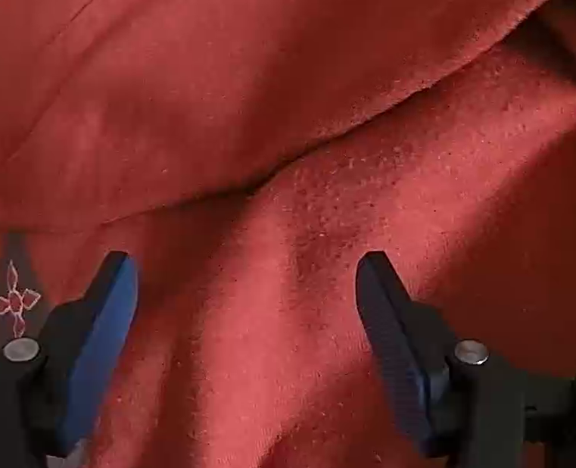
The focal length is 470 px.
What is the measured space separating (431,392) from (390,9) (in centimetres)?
13.5

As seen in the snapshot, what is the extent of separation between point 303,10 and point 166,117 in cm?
8.2

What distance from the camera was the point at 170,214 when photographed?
0.709 feet

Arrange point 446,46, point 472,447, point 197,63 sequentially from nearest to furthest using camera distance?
point 472,447 → point 446,46 → point 197,63

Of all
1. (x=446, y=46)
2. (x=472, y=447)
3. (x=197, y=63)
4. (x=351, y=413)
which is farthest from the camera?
(x=197, y=63)

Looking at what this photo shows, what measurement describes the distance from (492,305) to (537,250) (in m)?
0.023

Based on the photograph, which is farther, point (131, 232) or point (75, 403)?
point (131, 232)

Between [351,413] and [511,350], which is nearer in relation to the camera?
[511,350]

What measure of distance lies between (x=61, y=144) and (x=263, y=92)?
132mm

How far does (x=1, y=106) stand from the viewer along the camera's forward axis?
28.4cm

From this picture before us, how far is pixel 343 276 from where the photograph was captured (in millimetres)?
163

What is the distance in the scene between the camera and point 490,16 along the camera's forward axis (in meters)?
0.123

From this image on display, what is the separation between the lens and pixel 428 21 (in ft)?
0.466

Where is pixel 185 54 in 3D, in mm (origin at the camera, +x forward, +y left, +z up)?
(206, 48, 84)

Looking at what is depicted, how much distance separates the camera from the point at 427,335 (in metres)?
0.087

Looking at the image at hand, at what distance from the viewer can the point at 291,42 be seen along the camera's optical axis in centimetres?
18.2

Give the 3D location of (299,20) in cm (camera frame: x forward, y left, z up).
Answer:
(18.1, -0.6, 8.8)

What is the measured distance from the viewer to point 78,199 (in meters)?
0.236

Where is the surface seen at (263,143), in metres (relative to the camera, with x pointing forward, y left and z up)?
(0.184, 0.010, 0.036)

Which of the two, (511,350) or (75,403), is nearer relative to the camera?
(75,403)

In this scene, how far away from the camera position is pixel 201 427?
0.171m

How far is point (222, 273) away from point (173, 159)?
0.067 m
